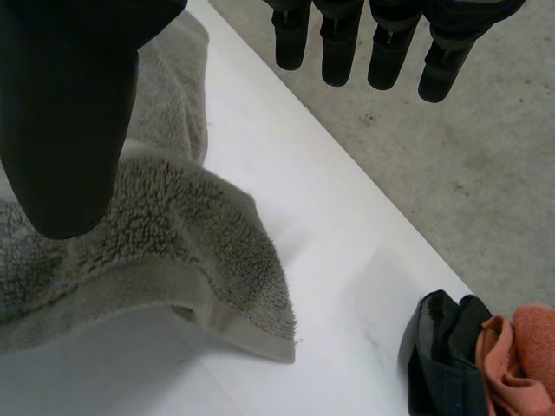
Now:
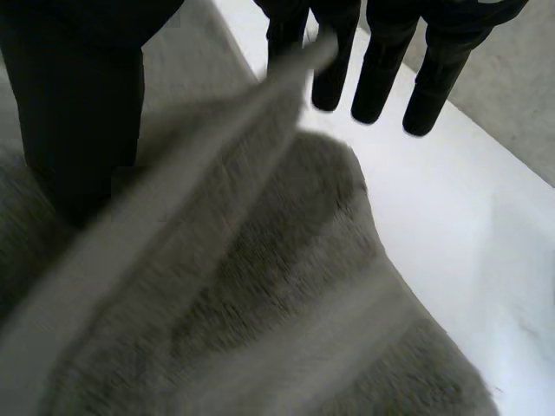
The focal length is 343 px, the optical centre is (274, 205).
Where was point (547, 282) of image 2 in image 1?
[402, 315]
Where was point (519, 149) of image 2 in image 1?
[416, 221]
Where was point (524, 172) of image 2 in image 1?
[416, 239]
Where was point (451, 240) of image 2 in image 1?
[326, 266]
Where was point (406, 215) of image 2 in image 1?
[293, 240]
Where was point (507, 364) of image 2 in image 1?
[343, 354]
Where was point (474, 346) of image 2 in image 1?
[320, 336]
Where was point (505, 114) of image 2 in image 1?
[407, 191]
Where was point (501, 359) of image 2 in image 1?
[340, 350]
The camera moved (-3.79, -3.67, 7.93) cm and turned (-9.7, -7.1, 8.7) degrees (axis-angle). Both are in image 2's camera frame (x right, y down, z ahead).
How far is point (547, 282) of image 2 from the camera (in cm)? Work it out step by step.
In image 1: (402, 315)
Lens distortion: small
Without the rotation = (402, 315) rotated by (9.7, 7.1, -8.7) degrees = (459, 234)
Parallax in x = 459 − 547 = -88 px
Pixels from centre = 459 − 274 = 185 px
Depth = (focal length × move right − pixels from centre × move ahead) ÷ parallax = (343 × (-3.79) − 185 × 7.93) ÷ (-88) = (-1299.97 − 1467.05) ÷ (-88) = -2767.02 ÷ (-88) = 31.4 cm
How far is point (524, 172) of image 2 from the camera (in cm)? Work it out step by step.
In image 1: (416, 239)
Lens distortion: small
Without the rotation = (416, 239) rotated by (9.7, 7.1, -8.7) degrees = (468, 155)
Parallax in x = 468 − 524 = -56 px
Pixels from centre = 468 − 274 = 194 px
Depth = (focal length × move right − pixels from centre × move ahead) ÷ parallax = (343 × (-3.79) − 194 × 7.93) ÷ (-56) = (-1299.97 − 1538.42) ÷ (-56) = -2838.39 ÷ (-56) = 50.7 cm
